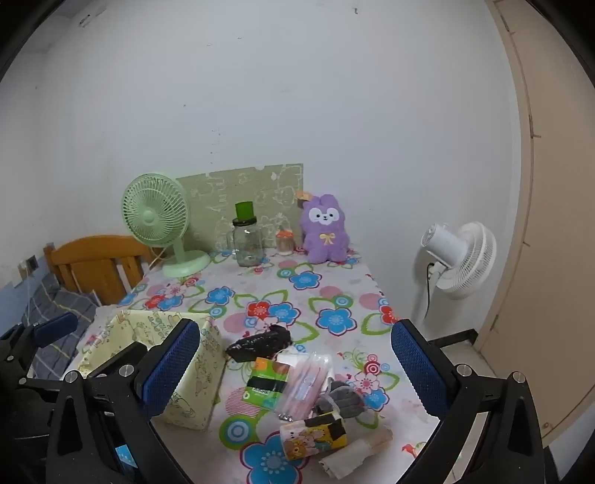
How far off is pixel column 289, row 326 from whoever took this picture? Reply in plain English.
Looking through the camera, pixel column 289, row 326 is about 0.436 m away.
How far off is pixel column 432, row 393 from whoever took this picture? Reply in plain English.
Looking through the camera, pixel column 432, row 393 is about 0.065 m away.
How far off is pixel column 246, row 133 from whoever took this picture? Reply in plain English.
Looking through the camera, pixel column 246, row 133 is about 0.658 m away.
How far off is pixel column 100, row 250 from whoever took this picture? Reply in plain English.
Looking through the camera, pixel column 100, row 250 is about 0.755 m away.
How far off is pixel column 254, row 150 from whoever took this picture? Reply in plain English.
Looking through the camera, pixel column 254, row 150 is about 0.684 m away.
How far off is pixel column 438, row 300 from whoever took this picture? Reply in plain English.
Looking through the camera, pixel column 438, row 300 is about 0.969 m away.
